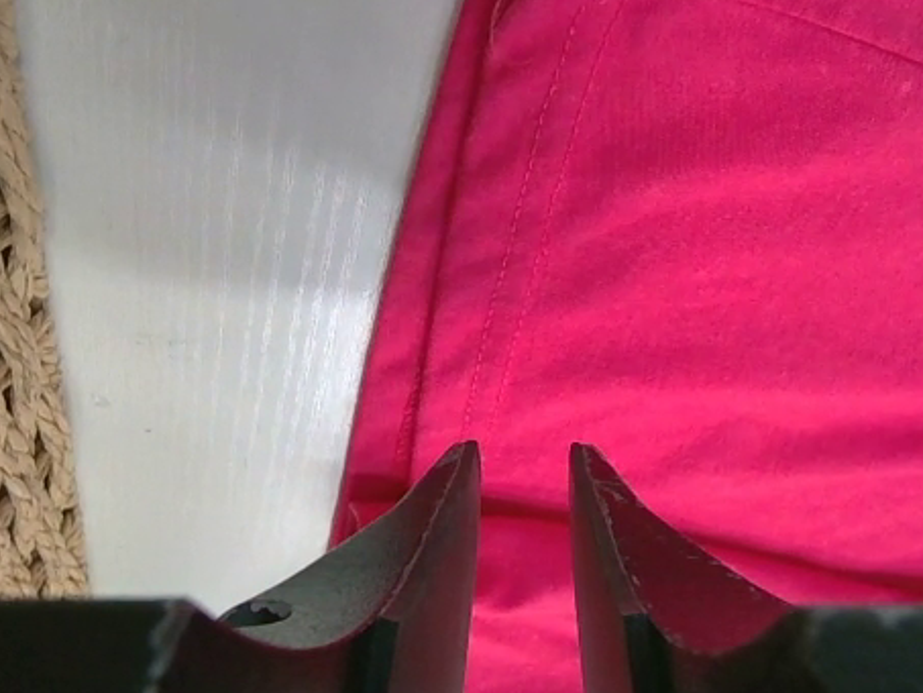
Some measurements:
Prompt: Compute the distance along the gripper's forward axis from the finger tips to the magenta cloth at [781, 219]. Answer in centimetres.
Response: 4.3 cm

Prompt: With a tolerance of 3 cm, is the gripper pointed at the magenta cloth? Answer yes or no.
Response: No

